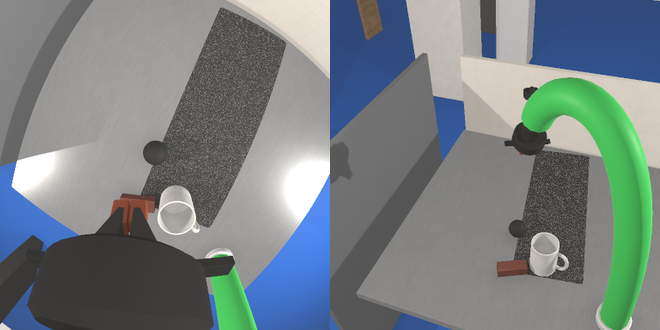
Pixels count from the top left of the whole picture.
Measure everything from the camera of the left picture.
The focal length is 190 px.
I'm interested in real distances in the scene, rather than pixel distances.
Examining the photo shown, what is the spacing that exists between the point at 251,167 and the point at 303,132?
0.19 meters

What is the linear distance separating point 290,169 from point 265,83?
0.798 ft

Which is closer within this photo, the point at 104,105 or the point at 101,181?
the point at 104,105

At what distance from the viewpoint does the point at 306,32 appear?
1.144 ft

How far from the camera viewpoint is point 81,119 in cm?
45.8

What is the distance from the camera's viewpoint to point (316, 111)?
0.43 metres

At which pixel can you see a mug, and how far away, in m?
[176,212], 0.493 m

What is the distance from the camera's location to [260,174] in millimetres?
471

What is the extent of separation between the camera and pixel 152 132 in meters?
0.46

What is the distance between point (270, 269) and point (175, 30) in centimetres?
177.1

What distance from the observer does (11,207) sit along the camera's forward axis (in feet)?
4.24

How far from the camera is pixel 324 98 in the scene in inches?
16.49

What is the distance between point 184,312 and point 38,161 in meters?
0.58

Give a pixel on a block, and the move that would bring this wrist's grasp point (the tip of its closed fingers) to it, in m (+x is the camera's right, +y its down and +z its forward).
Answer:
(136,197), offset (-0.047, 0.050, 0.343)

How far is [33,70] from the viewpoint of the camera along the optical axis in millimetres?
502

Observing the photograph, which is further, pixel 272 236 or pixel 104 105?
pixel 272 236

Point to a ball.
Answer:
(155, 153)

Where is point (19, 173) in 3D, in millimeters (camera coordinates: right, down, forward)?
(-459, 25, 494)

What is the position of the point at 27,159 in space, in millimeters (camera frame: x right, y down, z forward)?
(-413, -18, 484)
